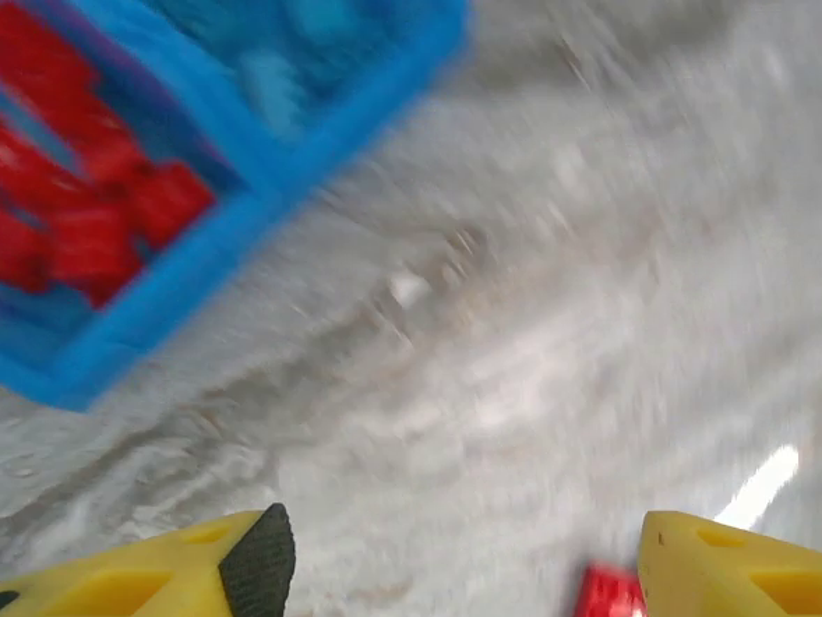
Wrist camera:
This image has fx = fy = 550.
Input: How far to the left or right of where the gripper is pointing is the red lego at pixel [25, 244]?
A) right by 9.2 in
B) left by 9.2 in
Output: B)
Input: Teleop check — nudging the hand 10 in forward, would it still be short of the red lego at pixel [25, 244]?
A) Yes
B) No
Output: B)
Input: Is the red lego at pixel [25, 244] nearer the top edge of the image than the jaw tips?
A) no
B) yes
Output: B)
